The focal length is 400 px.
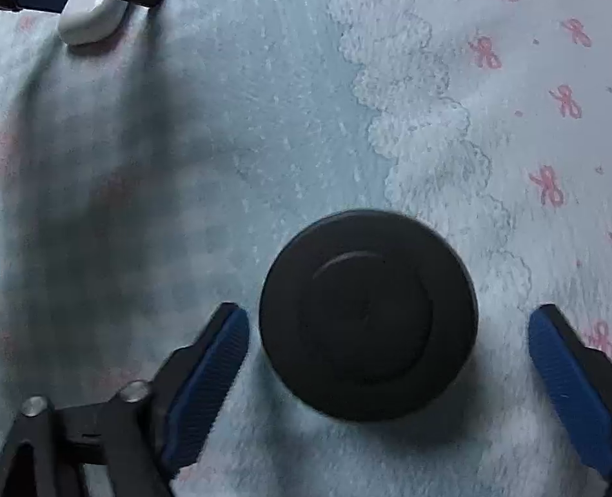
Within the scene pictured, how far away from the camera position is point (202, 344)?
9.5 cm

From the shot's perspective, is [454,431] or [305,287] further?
[454,431]

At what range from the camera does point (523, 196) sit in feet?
0.396

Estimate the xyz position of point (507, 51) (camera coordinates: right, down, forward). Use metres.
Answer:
(0.077, -0.076, 0.126)

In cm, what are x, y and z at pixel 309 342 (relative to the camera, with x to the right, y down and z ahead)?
(0.0, 2.2, 9.1)

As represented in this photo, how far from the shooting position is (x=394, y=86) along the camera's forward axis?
135mm

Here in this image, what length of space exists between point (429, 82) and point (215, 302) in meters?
0.112

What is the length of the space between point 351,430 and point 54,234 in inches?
5.90

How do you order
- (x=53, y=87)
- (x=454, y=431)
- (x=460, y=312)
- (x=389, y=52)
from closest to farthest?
1. (x=460, y=312)
2. (x=454, y=431)
3. (x=389, y=52)
4. (x=53, y=87)

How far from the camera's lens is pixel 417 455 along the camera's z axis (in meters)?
0.116

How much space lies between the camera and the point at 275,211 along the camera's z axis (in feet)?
0.454

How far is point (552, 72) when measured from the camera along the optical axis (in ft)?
0.395

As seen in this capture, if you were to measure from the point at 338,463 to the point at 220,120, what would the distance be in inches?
5.22

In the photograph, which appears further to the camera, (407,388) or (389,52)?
(389,52)

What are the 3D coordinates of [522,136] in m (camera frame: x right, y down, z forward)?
(0.077, -0.039, 0.122)

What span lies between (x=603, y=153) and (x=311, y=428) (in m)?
0.144

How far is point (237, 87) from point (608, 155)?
148 mm

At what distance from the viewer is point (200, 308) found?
138mm

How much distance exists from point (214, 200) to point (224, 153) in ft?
0.060

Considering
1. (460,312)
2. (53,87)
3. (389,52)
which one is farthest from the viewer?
(53,87)

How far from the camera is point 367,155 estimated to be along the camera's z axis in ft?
0.441

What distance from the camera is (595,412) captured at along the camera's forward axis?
6.1cm

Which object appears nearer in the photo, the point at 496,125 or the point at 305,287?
the point at 305,287
